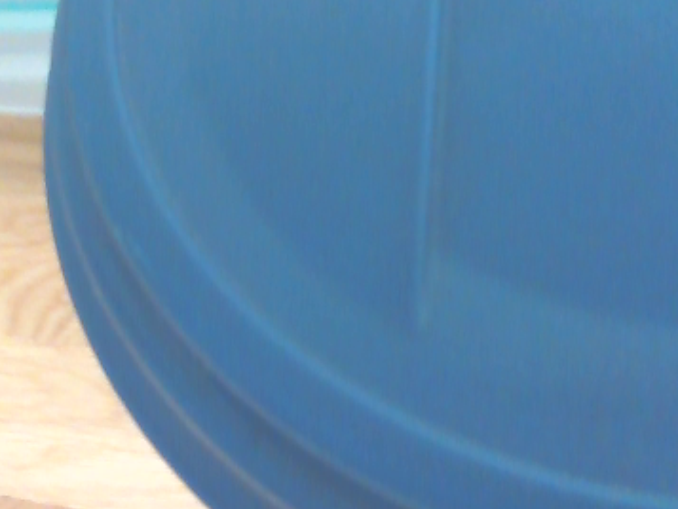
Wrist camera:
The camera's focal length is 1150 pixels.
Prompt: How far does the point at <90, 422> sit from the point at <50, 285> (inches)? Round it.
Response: About 2 in apart.

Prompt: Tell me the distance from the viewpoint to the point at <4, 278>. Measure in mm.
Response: Looks like 383 mm.

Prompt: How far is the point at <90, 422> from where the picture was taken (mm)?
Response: Maybe 362 mm.

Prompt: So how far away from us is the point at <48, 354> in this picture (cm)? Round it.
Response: Roughly 37 cm.

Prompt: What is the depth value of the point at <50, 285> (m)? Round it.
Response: Its depth is about 0.38 m.

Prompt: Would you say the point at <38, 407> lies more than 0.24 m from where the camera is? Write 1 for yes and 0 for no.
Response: 1

